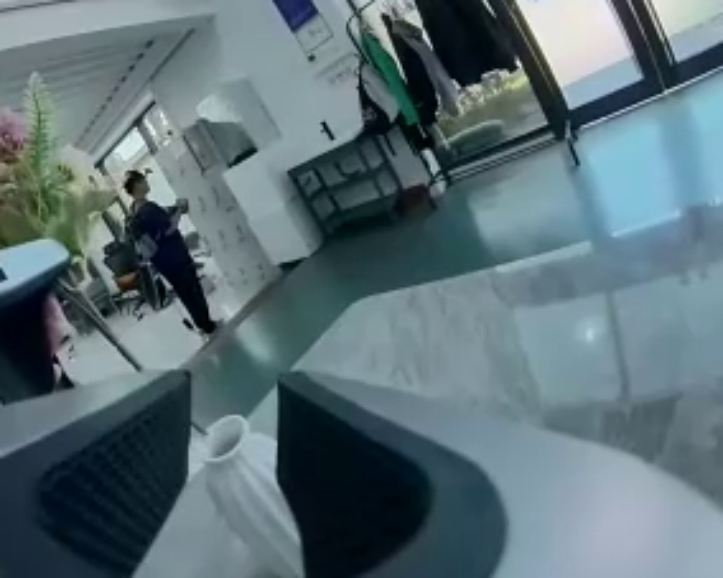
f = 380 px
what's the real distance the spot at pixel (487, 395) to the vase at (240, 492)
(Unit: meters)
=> 0.212 m
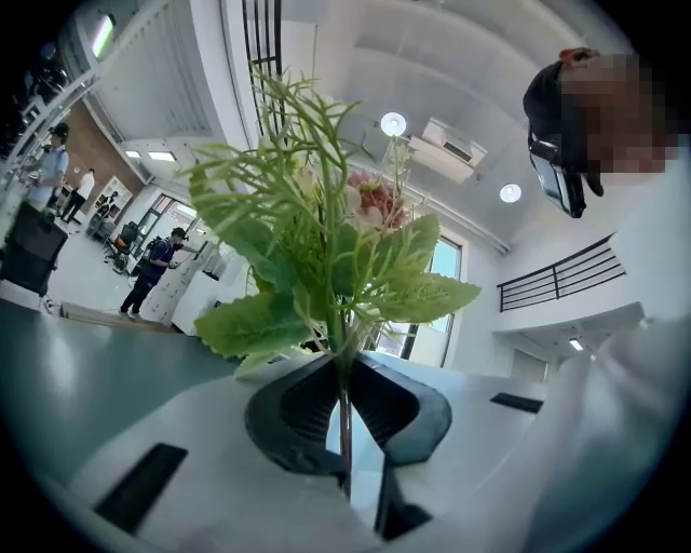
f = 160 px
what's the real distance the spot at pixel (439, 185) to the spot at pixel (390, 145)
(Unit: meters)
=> 1.775 m
